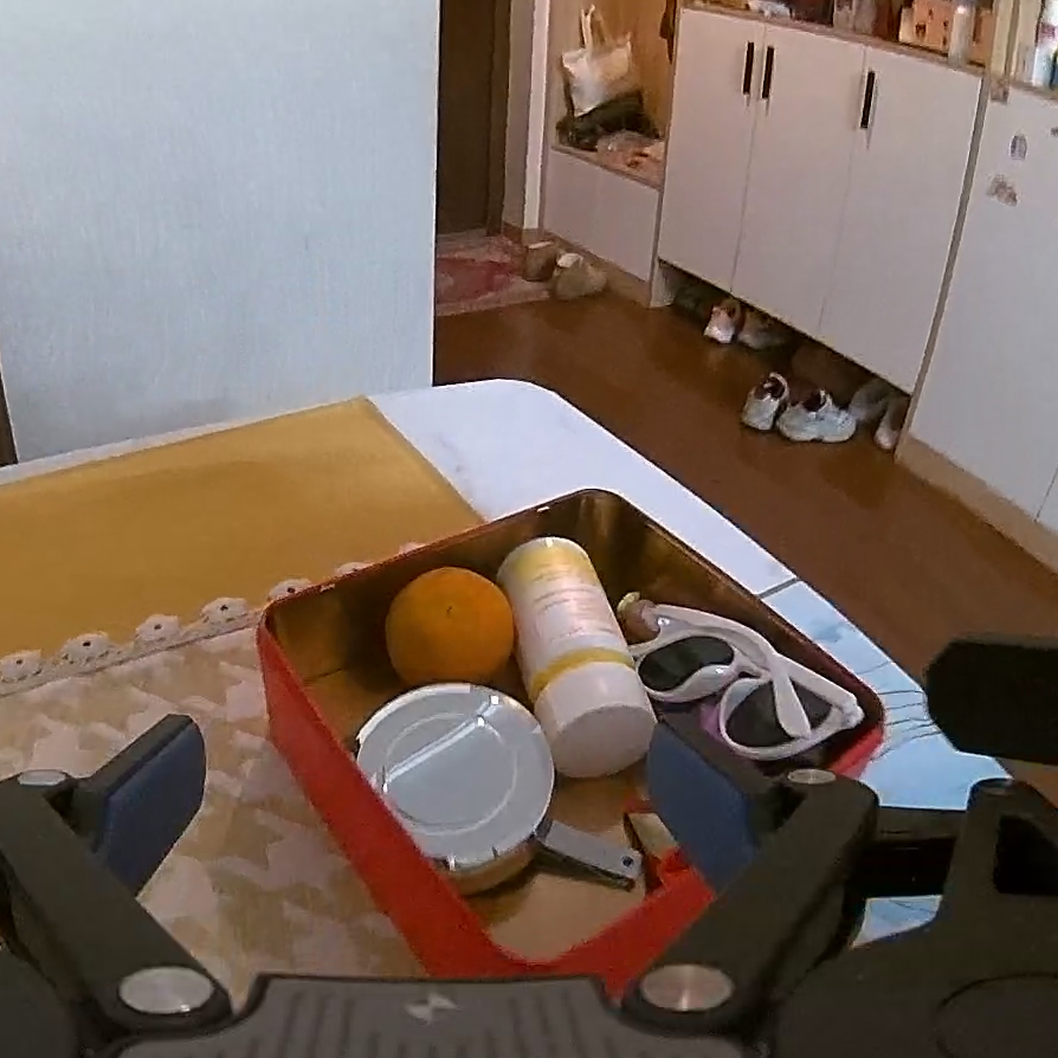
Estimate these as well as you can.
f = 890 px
The breadth of the bottle is about 4.3 centimetres.
